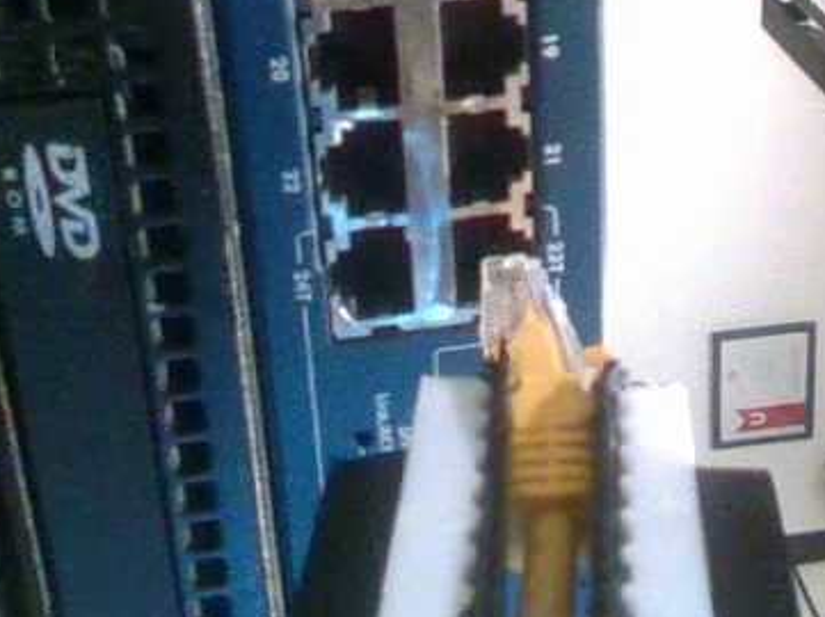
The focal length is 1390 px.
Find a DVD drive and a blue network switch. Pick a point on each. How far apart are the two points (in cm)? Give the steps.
DVD drive: pixel (49, 325), depth ≈ 15.3 cm
Blue network switch: pixel (275, 129), depth ≈ 16.0 cm
Gap in the image plane ≈ 3.2 cm
Depth gap = 16.0 - 15.3 = 0.7 cm
Total distance = sqrt(gap in the image plane^2 + depth gap^2) = sqrt(3.2^2 + 0.7^2) = 3.3 cm
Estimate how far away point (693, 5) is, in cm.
287.1
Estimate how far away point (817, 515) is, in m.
3.63
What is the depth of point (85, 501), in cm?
16.3
